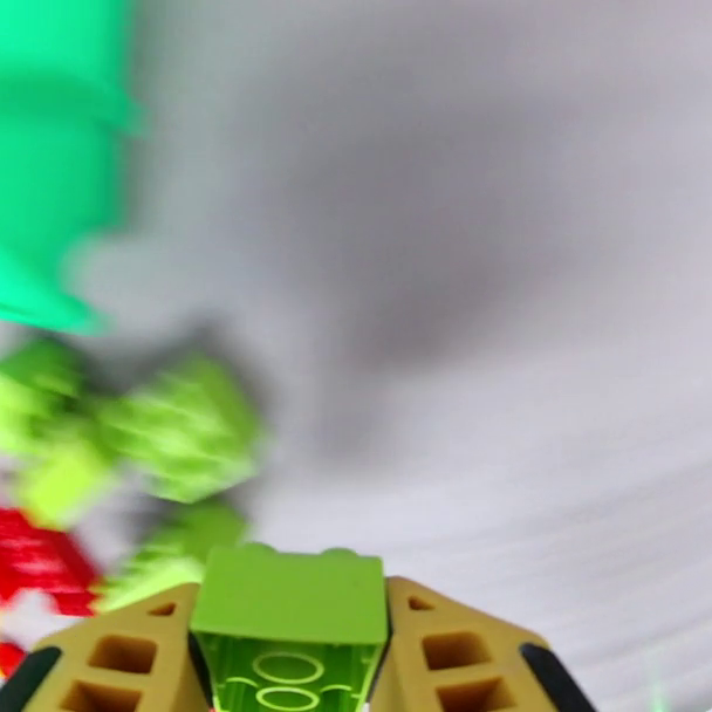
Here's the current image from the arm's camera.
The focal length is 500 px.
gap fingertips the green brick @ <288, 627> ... 1.0 in
